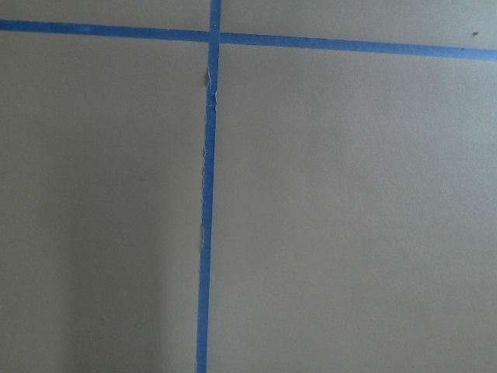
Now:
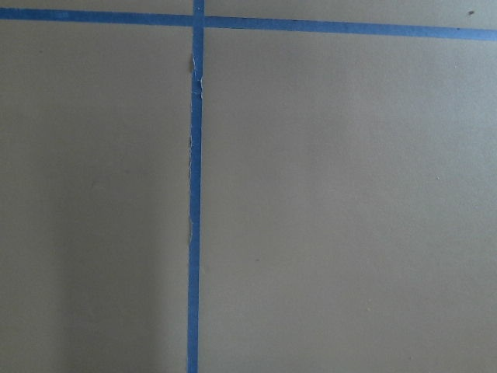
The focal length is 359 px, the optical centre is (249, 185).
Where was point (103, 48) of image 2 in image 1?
[123, 61]
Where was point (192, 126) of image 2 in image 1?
[206, 137]
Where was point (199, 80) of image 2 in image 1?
[214, 93]
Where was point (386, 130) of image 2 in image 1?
[392, 145]
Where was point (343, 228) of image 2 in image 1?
[350, 239]
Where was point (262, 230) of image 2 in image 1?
[272, 239]
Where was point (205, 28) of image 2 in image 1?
[220, 44]
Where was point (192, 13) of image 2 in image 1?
[208, 30]
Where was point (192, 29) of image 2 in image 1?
[208, 45]
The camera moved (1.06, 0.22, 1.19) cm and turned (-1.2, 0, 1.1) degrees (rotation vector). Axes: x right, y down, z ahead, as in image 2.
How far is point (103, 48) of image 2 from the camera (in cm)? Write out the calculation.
Same point in image 1: (123, 61)
Lens distortion: small
Corrected for the turn = (123, 61) rotated by (1.2, 0, -1.1) degrees = (120, 55)
Shift in x = 120 - 103 = 17 px
Pixels from centre = 120 - 249 = -129 px
Depth = (focal length * move right - pixels from centre * move ahead) / shift = (359 * 1.06 - (-129) * 1.19) / 17 = (380.54 - (-153.51)) / 17 = 534.05 / 17 = 31.4 cm
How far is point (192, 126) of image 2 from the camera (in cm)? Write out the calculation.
Same point in image 1: (206, 137)
Lens distortion: small
Corrected for the turn = (206, 137) rotated by (1.2, 0, -1.1) degrees = (205, 130)
Shift in x = 205 - 192 = 13 px
Pixels from centre = 205 - 249 = -44 px
Depth = (focal length * move right - pixels from centre * move ahead) / shift = (359 * 1.06 - (-44) * 1.19) / 13 = (380.54 - (-52.36)) / 13 = 432.9 / 13 = 33.3 cm
